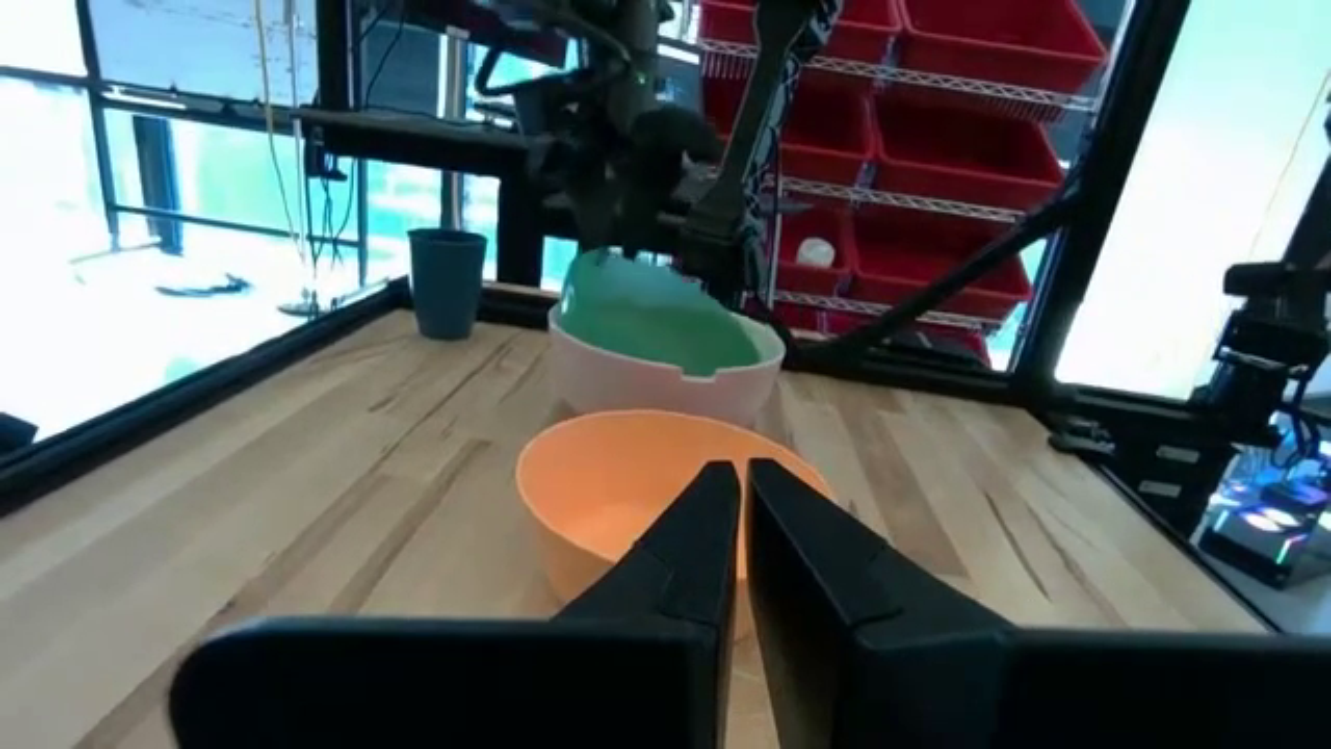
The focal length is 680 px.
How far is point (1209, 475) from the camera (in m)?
0.72
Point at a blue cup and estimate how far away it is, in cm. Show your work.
Pixel: (446, 248)
Opposite edges: (412, 285), (481, 285)
Span in the image = 481 - 412 = 69 px
Actual span ≈ 6.8 cm
Depth = focal length · actual span / span in the image = 680 · 6.8 / 69 = 67.0 cm
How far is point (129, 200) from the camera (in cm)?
344.0
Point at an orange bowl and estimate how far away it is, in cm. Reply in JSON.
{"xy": [608, 467], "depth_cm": 41.6}
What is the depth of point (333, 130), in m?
1.10
